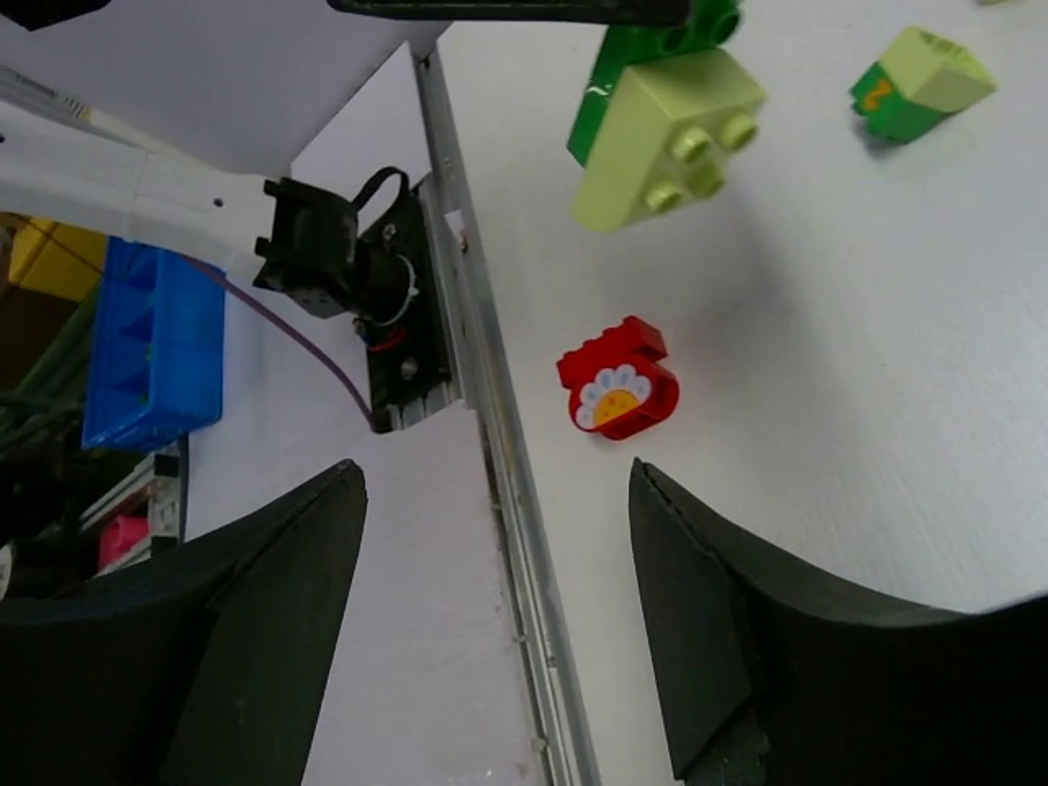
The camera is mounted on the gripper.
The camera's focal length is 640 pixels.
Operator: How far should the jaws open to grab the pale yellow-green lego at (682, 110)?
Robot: 0.033 m.
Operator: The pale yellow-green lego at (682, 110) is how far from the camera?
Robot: 0.144 m.
